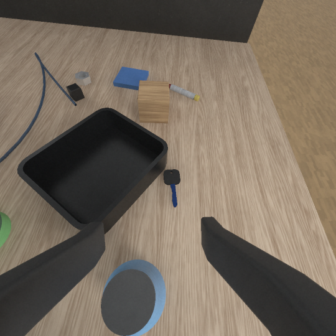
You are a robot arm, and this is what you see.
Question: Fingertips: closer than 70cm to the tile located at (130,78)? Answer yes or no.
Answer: yes

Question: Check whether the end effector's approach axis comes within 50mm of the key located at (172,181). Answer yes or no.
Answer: yes

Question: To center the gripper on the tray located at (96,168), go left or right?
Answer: left

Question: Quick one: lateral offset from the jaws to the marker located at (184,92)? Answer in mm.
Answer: right by 47

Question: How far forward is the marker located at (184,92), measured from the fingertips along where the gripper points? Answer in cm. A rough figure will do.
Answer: 25

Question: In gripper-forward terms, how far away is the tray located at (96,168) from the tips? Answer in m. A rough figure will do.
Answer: 0.14

